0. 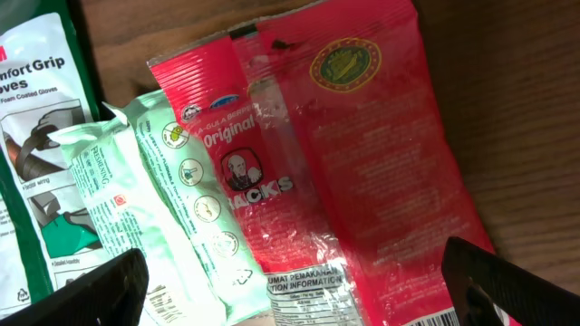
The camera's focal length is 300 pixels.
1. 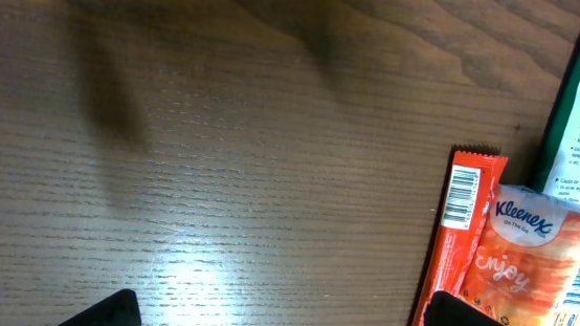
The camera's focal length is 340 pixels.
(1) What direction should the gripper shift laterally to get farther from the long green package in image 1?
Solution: left
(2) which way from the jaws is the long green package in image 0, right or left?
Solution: left
